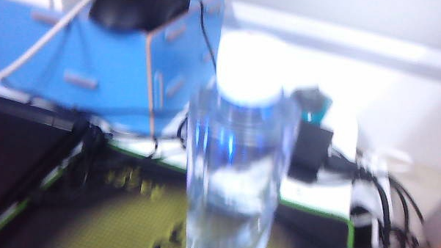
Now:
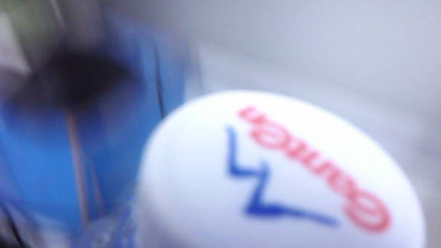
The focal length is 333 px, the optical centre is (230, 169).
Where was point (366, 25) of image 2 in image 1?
out of view
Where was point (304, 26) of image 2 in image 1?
out of view
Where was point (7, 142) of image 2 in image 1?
[93, 50]
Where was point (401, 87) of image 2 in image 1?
[408, 7]
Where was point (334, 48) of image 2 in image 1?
out of view
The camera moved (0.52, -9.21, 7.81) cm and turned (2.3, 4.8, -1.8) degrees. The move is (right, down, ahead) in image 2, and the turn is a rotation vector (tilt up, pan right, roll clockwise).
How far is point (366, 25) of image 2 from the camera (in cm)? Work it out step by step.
Same point in image 1: out of view, so can't triangulate
Depth by eye: about 34.6 cm
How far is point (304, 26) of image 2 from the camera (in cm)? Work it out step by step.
Same point in image 1: out of view, so can't triangulate
Depth by eye: about 36.2 cm
